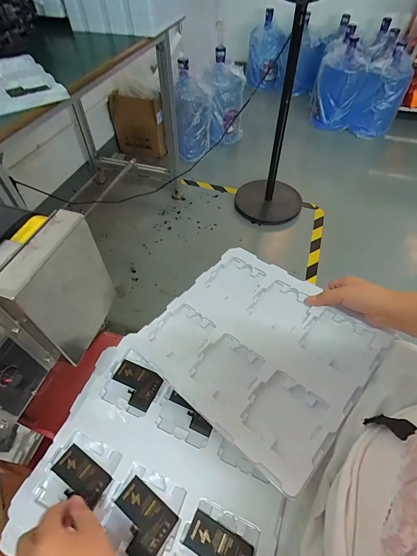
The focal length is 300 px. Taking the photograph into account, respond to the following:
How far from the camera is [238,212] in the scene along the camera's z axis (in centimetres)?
152.4

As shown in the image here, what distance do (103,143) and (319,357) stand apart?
75.16 inches

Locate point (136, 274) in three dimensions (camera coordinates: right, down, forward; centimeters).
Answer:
(-30.9, -1.3, 127.8)

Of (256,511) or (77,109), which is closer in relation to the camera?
(256,511)

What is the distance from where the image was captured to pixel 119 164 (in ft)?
5.25

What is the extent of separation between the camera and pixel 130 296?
120.4 centimetres

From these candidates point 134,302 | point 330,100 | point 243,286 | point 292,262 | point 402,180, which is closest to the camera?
point 243,286

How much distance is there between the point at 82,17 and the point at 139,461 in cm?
117.7

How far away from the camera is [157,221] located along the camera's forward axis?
1.49 meters

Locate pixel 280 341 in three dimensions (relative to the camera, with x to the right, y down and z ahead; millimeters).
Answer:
(111, 97, 458)

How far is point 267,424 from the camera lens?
1.272 feet

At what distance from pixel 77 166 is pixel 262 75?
1.73m

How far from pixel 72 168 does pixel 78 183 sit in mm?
98

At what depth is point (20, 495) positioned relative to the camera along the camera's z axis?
0.39 m

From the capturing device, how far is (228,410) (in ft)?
1.32

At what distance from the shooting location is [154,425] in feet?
1.44

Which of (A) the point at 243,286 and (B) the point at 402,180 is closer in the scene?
(A) the point at 243,286

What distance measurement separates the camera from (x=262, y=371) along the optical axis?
43.1cm

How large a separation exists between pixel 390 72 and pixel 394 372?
1.90 metres

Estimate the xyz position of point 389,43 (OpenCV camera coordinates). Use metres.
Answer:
(0.965, -1.249, 1.590)

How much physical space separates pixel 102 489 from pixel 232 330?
0.28m

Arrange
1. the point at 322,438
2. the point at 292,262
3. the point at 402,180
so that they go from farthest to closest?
the point at 402,180
the point at 292,262
the point at 322,438

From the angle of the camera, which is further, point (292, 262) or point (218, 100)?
point (218, 100)
